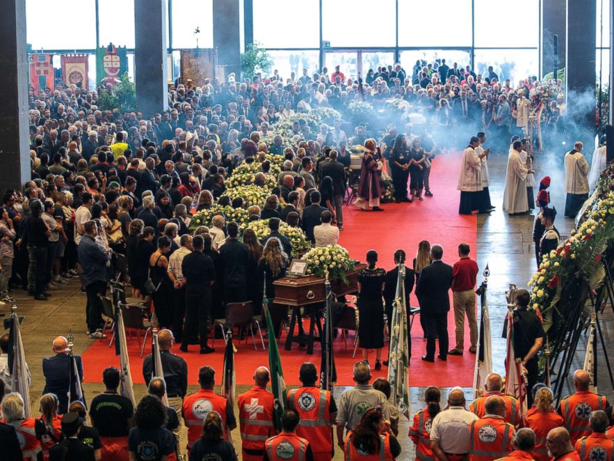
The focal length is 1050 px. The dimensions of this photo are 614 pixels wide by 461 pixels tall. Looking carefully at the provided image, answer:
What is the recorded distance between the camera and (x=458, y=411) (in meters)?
8.28

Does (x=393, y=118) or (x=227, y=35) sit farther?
(x=227, y=35)

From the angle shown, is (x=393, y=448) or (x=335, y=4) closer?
(x=393, y=448)

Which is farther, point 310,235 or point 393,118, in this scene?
point 393,118

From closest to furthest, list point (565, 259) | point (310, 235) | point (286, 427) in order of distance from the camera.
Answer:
point (286, 427) → point (565, 259) → point (310, 235)

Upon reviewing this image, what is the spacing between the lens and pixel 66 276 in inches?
684

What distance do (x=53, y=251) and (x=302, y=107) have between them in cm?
1529

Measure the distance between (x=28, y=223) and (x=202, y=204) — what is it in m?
2.60

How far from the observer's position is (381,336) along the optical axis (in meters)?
12.6

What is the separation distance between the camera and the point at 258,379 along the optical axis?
28.8ft

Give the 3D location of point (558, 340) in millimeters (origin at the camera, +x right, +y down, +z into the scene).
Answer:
(2785, 1223, 11711)

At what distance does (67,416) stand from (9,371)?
6.78 feet

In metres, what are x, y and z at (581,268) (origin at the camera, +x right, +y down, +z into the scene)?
(3.04, 0.42, 11.69)

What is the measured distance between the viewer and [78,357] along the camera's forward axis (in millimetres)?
10050

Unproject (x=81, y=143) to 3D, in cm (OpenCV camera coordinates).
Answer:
(-502, -194, 2344)

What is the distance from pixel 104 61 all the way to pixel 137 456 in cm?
2745

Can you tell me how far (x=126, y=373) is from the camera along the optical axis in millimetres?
9468

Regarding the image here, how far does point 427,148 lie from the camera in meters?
27.4

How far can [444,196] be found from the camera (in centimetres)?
2455

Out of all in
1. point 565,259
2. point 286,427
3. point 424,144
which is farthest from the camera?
point 424,144

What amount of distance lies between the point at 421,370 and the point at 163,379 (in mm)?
4467

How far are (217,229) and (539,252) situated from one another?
16.3ft

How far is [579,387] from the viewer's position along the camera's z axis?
8.97m
